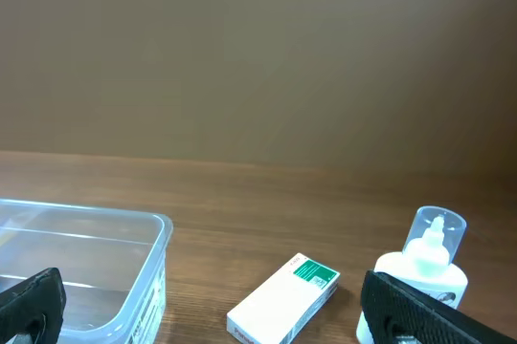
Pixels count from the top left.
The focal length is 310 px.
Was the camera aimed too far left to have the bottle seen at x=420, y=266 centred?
Yes
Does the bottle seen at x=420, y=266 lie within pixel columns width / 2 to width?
Yes
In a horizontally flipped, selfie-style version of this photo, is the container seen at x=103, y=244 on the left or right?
Right
